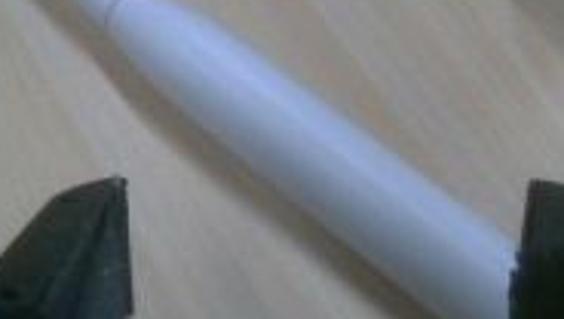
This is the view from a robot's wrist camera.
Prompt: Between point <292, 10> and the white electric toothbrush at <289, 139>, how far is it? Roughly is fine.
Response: As the crow flies, the white electric toothbrush at <289, 139> to point <292, 10> is 6 centimeters.

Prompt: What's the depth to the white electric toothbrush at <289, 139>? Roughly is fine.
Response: By my estimate, the white electric toothbrush at <289, 139> is 17 centimeters from the camera.

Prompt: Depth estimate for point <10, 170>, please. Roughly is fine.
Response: Point <10, 170> sits 17 centimeters from the camera.

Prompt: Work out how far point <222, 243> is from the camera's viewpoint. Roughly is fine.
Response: From the viewpoint of this photo, point <222, 243> is 17 centimeters away.

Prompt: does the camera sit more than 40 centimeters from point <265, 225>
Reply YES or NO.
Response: NO

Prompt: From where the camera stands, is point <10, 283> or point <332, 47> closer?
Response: Checking point <10, 283> against point <332, 47>, the one with less depth is point <10, 283>.

